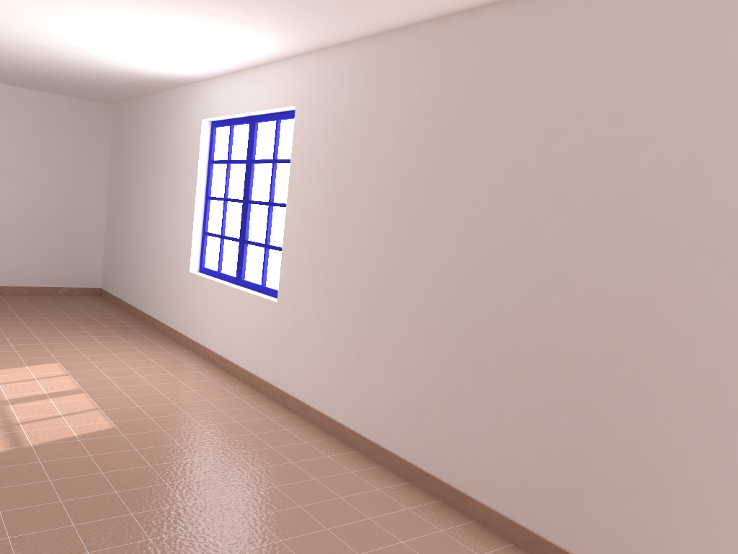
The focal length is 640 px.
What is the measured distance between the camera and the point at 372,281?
3.82 meters

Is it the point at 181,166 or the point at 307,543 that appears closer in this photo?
the point at 307,543

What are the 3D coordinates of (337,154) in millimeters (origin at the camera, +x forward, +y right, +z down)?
(4154, -204, -794)

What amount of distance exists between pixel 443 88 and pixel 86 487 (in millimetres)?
2658

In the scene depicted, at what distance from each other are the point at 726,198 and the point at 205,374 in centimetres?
406

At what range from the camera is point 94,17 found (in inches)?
164

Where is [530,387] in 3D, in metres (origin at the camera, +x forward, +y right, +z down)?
(2.88, 0.72, 0.50)

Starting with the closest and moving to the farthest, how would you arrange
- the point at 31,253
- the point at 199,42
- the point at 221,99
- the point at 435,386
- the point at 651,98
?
1. the point at 651,98
2. the point at 435,386
3. the point at 199,42
4. the point at 221,99
5. the point at 31,253

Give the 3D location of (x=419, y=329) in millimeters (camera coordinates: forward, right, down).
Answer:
(3473, 276, 284)

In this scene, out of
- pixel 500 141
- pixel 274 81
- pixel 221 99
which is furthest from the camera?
pixel 221 99

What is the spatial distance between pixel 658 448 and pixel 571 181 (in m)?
1.12

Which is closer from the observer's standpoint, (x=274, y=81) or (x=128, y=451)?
(x=128, y=451)

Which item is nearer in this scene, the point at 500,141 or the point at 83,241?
the point at 500,141

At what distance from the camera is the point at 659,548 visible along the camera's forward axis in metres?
2.38

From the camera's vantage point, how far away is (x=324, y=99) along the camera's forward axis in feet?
14.1

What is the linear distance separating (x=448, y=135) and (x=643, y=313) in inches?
55.1

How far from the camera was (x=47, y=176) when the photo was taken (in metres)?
7.94

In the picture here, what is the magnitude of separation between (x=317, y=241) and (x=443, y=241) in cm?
122

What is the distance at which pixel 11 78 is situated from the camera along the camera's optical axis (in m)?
7.07

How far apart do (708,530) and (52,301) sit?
7388 millimetres

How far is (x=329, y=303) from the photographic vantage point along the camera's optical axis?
4177 millimetres

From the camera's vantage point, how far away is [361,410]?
3869 mm

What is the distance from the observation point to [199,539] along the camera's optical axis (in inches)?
104
